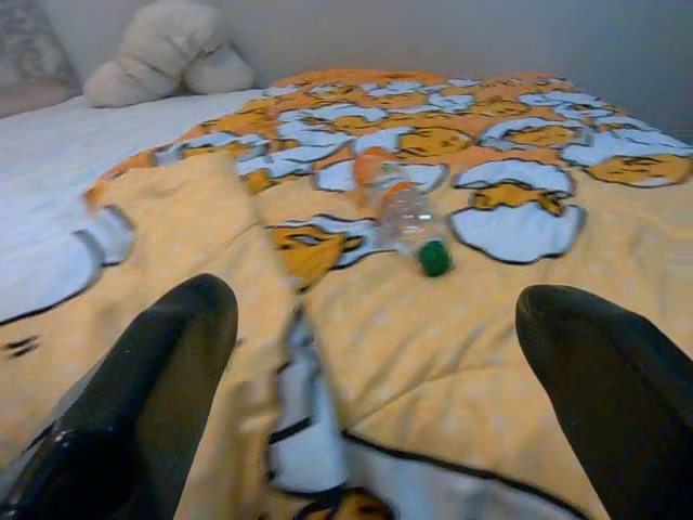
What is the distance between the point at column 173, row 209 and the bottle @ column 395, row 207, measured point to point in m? 0.207 m
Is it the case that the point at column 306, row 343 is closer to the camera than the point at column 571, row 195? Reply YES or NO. YES
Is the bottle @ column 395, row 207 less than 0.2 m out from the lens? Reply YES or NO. NO
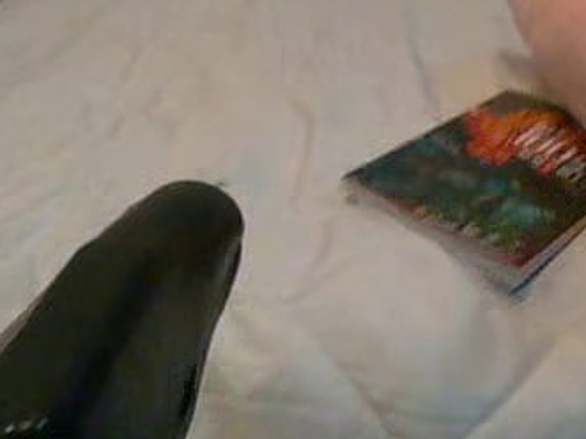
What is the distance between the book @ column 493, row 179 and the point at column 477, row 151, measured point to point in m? 0.041 m
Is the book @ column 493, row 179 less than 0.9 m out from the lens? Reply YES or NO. YES
